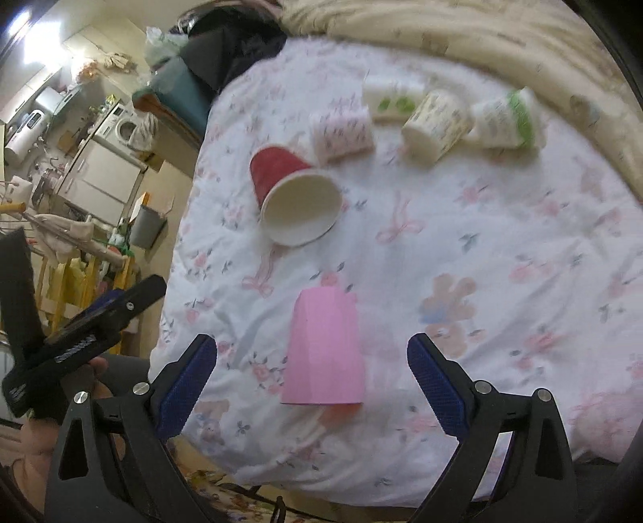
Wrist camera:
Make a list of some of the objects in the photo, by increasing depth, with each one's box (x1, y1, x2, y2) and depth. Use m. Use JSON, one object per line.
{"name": "pink cup", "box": [281, 287, 365, 405], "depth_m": 0.163}
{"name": "beige patterned paper cup", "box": [401, 91, 473, 164], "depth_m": 0.197}
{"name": "red paper cup", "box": [250, 146, 342, 247], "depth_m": 0.242}
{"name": "gray trash bin", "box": [129, 205, 167, 249], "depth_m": 1.317}

